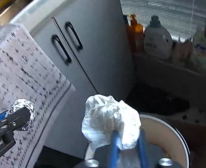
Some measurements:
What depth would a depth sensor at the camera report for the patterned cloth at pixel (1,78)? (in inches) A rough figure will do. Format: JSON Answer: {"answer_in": 12}
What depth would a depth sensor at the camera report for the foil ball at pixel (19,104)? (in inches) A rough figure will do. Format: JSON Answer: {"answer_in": 8}
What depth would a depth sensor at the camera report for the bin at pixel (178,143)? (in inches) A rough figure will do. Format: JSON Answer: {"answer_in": 12}
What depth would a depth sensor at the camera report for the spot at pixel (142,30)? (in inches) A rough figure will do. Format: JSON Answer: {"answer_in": 31}
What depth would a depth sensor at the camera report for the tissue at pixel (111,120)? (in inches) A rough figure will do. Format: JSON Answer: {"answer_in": 5}
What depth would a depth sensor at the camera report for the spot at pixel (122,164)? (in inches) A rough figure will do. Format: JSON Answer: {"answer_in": 4}
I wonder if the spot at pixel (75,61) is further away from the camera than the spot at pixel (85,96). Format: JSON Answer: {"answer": false}
